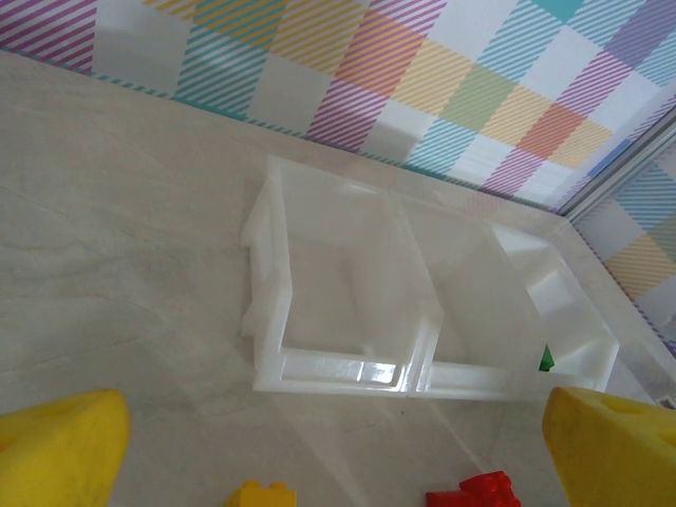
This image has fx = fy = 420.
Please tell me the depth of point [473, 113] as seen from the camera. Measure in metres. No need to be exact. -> About 0.62 metres from the camera.
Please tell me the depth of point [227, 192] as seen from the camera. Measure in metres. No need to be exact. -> About 0.41 metres from the camera.
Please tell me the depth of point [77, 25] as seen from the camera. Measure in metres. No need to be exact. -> About 0.41 metres from the camera.
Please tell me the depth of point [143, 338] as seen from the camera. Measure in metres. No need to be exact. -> About 0.28 metres from the camera.
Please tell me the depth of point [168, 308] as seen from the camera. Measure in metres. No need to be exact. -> About 0.30 metres from the camera.
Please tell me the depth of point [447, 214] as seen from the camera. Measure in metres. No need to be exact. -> About 0.42 metres from the camera.
